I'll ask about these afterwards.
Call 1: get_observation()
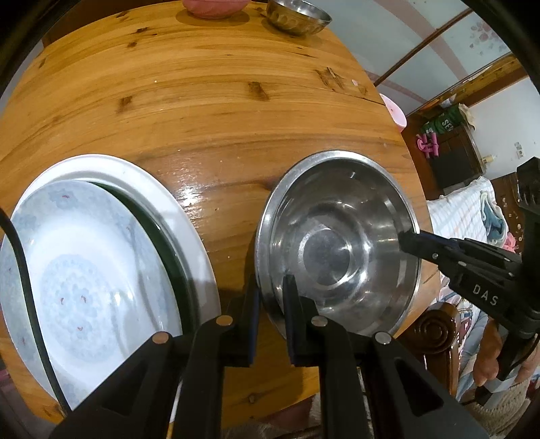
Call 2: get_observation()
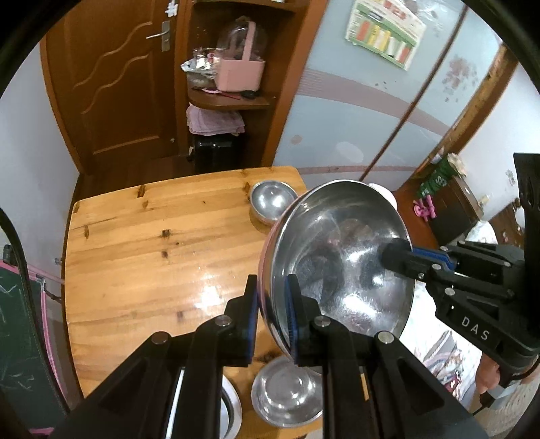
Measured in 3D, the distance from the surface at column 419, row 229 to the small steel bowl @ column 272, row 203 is 1762 millimeters.
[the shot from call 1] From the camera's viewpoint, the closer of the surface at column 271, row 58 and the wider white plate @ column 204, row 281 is the wider white plate @ column 204, row 281.
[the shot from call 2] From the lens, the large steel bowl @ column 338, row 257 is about 146 millimeters away.
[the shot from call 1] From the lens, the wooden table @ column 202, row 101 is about 157 millimeters away.
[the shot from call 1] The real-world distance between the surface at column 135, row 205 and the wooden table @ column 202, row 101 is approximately 115 millimeters.
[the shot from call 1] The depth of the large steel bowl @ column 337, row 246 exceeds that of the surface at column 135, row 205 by 62 millimeters.
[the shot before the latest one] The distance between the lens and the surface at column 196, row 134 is 151 millimeters.
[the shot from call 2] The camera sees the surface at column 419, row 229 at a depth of 1554 millimeters.
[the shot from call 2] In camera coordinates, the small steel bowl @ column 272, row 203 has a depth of 454 millimeters.
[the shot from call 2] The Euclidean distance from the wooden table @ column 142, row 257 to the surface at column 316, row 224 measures 370 millimeters.
